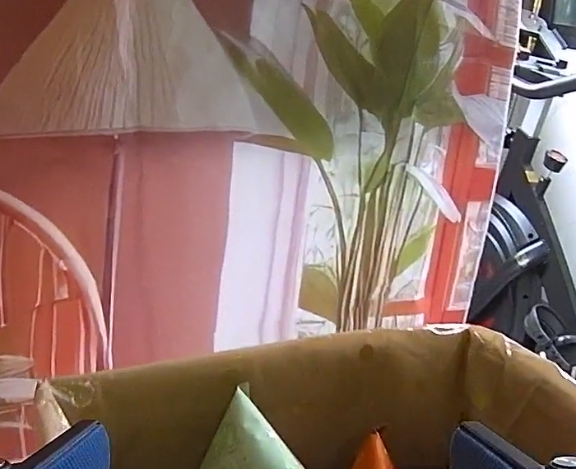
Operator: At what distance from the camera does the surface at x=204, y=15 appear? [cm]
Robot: It's about 47.1 cm away.
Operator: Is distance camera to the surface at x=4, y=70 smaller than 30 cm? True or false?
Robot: False
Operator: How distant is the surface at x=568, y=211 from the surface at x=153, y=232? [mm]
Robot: 1381 mm
